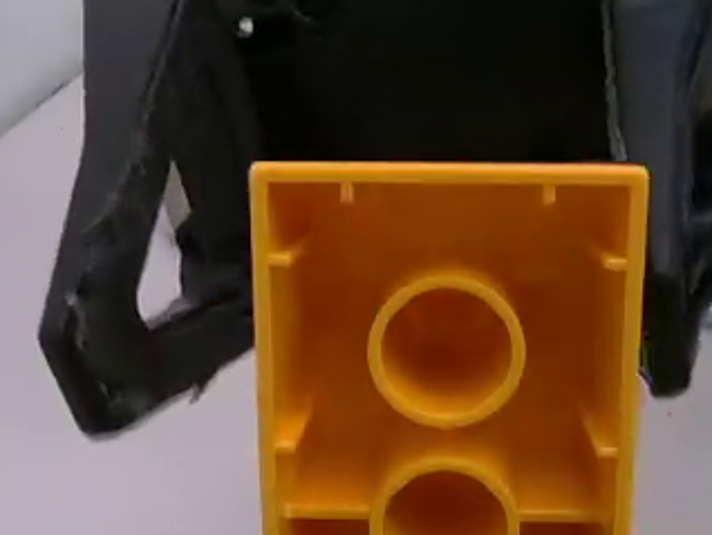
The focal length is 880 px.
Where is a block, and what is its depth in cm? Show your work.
Pixel: (448, 307)
Edges: (263, 484), (632, 484)
Apparent size = 632 − 263 = 369 px
Real size ≈ 3.3 cm
Depth = focal length × real size ÷ apparent size = 880 × 3.3 ÷ 369 = 7.9 cm
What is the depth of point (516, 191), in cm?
7.8
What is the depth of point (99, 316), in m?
0.10
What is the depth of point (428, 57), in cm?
14.8
